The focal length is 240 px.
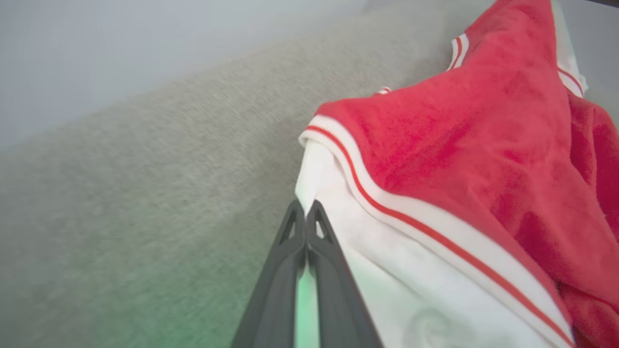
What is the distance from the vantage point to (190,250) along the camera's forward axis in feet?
0.380

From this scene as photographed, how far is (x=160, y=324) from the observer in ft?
0.322

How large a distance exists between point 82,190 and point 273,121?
11.4 centimetres

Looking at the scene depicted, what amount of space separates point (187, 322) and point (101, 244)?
5.4 cm

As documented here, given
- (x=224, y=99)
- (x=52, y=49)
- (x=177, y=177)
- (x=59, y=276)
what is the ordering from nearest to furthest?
(x=59, y=276) < (x=177, y=177) < (x=224, y=99) < (x=52, y=49)

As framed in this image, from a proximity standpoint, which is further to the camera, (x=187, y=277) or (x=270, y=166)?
(x=270, y=166)

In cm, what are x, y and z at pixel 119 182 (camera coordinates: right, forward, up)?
(-9.9, 12.3, -0.5)

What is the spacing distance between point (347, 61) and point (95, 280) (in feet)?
0.792

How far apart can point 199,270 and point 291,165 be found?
0.261 feet

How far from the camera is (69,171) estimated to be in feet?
0.392

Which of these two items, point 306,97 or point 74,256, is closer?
point 74,256

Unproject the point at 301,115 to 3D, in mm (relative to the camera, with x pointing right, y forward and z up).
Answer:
(-6, 182, 44)

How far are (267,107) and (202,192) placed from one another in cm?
8.0

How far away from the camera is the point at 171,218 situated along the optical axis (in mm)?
121

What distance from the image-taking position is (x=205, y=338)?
0.100 meters

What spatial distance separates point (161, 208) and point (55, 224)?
46 millimetres

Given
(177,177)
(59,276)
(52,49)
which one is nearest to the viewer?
(59,276)

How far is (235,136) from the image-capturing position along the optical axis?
0.157m

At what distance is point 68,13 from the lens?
21.2 cm

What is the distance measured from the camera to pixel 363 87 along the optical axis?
0.219 m

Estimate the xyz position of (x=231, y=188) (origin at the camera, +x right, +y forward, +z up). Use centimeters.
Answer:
(-4.5, 13.8, -0.8)

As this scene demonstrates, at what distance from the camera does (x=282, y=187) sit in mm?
146

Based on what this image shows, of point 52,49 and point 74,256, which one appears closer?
point 74,256
